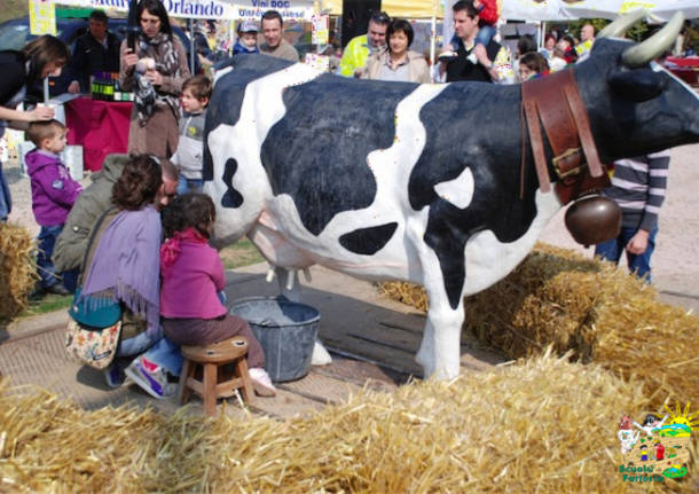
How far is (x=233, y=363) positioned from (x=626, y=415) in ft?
6.49

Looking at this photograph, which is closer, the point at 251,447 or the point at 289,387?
the point at 251,447

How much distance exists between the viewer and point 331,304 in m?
5.75

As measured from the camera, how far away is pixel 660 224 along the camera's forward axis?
8.48 metres

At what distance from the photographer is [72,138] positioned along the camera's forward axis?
10430 millimetres

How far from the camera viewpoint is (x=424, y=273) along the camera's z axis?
368 centimetres

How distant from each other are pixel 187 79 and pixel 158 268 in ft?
8.39

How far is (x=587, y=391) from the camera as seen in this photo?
311 cm

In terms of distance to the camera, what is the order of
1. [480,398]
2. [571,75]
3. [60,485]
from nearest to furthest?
[60,485] → [480,398] → [571,75]

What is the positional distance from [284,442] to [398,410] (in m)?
0.43

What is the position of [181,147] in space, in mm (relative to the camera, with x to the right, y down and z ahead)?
(-1350, -802, 6059)

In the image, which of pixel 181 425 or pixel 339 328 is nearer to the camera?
pixel 181 425

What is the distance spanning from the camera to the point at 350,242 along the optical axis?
387 cm

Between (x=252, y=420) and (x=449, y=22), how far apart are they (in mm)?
6711

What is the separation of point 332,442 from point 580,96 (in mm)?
1920

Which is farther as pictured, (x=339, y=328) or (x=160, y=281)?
(x=339, y=328)

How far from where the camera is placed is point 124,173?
400cm

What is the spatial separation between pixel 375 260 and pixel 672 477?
1.67 metres

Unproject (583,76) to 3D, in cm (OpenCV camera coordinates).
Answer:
(106, -77, 341)

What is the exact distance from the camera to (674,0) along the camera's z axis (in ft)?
41.5

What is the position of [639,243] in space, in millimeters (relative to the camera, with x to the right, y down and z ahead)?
(1851, -22, 4801)

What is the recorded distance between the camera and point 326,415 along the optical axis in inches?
107

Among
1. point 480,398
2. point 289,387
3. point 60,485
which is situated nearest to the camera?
point 60,485
